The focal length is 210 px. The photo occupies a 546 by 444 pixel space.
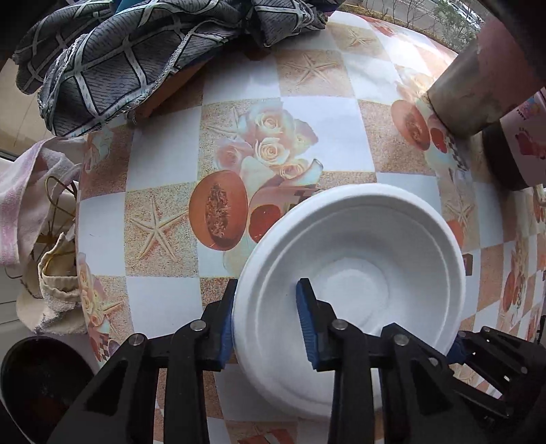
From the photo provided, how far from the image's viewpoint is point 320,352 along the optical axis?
0.07 m

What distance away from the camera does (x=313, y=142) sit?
0.441ft

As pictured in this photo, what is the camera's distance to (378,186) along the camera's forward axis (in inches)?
3.44

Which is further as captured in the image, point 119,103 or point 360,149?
point 360,149

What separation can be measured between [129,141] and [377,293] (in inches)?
8.91

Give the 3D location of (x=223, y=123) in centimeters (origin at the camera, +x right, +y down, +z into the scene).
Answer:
(-3.3, -8.2, 13.9)

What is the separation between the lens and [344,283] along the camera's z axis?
0.12 meters

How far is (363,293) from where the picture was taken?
4.86 inches

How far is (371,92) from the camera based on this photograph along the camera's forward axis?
0.14 m

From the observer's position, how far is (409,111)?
0.435 ft

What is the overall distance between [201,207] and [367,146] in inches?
4.97

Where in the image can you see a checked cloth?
(119, 57)

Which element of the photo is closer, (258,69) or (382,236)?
(382,236)

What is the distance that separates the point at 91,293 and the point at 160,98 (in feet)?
0.56

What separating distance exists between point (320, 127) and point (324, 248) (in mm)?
87

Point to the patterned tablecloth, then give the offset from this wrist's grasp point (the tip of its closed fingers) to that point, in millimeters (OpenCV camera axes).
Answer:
[163,157], offset (-79, -92, 8)

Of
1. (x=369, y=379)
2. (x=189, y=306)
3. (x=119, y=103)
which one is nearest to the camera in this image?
(x=369, y=379)

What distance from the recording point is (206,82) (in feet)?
0.46

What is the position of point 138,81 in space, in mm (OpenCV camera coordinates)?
(-83, -97, 88)
